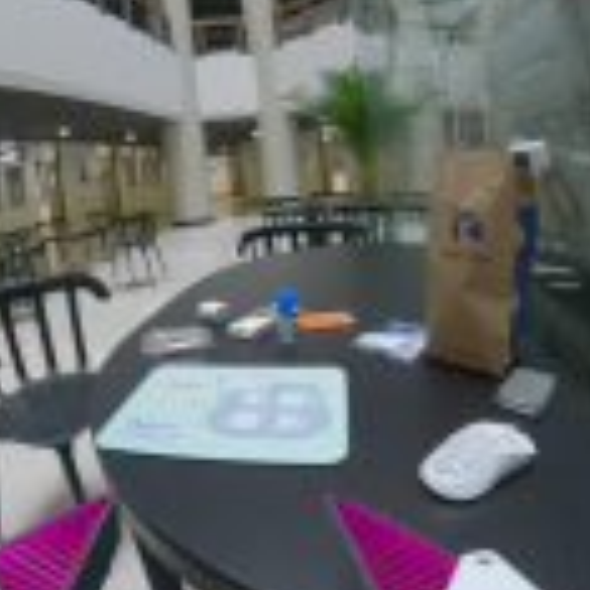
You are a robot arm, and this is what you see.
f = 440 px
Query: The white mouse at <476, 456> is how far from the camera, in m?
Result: Approximately 0.34 meters.
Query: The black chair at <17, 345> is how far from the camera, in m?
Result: Approximately 1.22 meters.
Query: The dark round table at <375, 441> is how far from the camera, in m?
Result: Approximately 0.42 meters.
